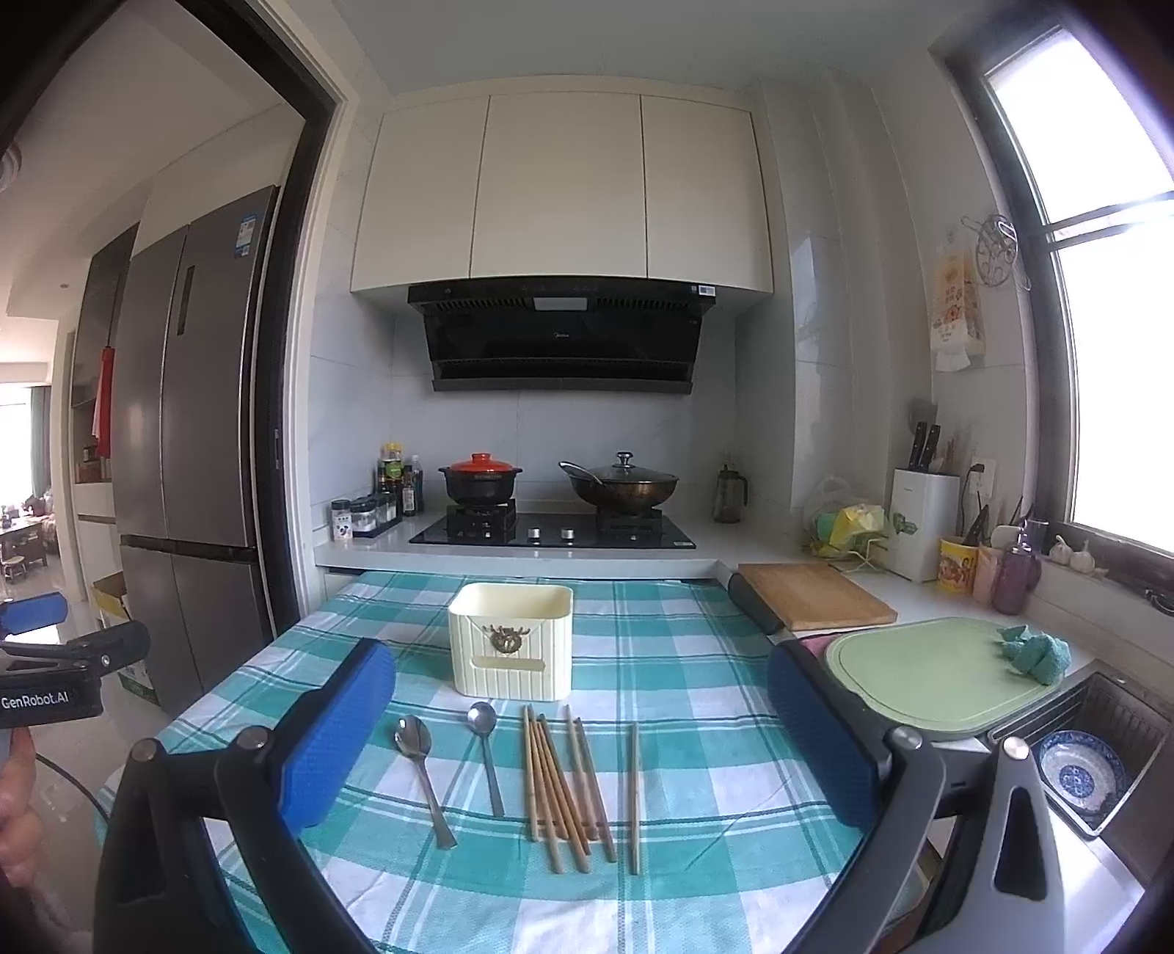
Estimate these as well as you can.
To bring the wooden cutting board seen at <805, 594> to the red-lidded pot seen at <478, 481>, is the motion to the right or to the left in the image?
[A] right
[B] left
B
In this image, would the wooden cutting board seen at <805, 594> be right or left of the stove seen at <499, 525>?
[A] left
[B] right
B
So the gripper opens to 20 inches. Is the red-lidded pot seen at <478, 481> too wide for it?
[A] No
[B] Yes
A
